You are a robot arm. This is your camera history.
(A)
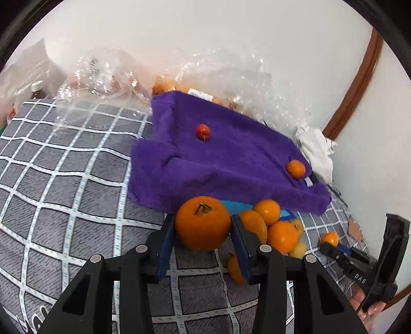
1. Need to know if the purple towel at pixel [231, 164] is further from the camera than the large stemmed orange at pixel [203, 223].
yes
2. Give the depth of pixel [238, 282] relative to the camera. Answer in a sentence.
The camera is separated from pixel [238, 282] by 112 mm.
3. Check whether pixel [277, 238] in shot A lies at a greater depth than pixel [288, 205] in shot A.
no
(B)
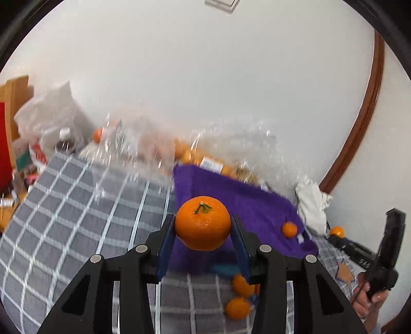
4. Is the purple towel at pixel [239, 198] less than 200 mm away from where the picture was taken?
no
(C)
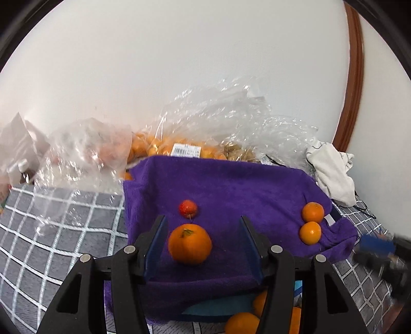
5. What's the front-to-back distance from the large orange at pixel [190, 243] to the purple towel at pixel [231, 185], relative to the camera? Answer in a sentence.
With the large orange at pixel [190, 243] set to zero depth, the purple towel at pixel [231, 185] sits at 141 mm.
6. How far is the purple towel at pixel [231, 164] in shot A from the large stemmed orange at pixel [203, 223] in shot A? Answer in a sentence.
The 3D distance between the purple towel at pixel [231, 164] in shot A and the large stemmed orange at pixel [203, 223] in shot A comes to 138 mm.
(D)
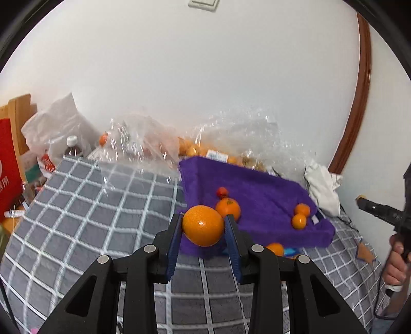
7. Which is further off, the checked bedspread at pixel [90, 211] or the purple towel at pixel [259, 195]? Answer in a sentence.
Between the checked bedspread at pixel [90, 211] and the purple towel at pixel [259, 195], the more distant from the lens is the purple towel.
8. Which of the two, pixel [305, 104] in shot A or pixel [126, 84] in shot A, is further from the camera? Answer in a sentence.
For pixel [305, 104] in shot A versus pixel [126, 84] in shot A, the deeper object is pixel [305, 104] in shot A.
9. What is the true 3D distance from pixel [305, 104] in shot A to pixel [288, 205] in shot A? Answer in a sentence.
Measured point to point, pixel [305, 104] in shot A and pixel [288, 205] in shot A are 508 mm apart.
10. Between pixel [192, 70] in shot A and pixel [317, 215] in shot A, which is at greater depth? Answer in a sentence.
Between pixel [192, 70] in shot A and pixel [317, 215] in shot A, the greater distance from the camera belongs to pixel [192, 70] in shot A.
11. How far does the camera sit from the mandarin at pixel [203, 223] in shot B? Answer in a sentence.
The distance between the lens and the mandarin at pixel [203, 223] in shot B is 101 mm.
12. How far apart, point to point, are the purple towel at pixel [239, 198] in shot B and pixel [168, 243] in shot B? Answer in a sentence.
A string stretched from the purple towel at pixel [239, 198] in shot B to pixel [168, 243] in shot B would measure 316 mm.
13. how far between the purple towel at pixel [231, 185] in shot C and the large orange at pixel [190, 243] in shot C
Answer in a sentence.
The real-world distance between the purple towel at pixel [231, 185] in shot C and the large orange at pixel [190, 243] in shot C is approximately 160 mm.
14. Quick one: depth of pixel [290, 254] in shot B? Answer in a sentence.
Seen from the camera, pixel [290, 254] in shot B lies at a depth of 247 mm.
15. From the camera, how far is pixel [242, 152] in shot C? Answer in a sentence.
The depth at pixel [242, 152] in shot C is 332 mm.
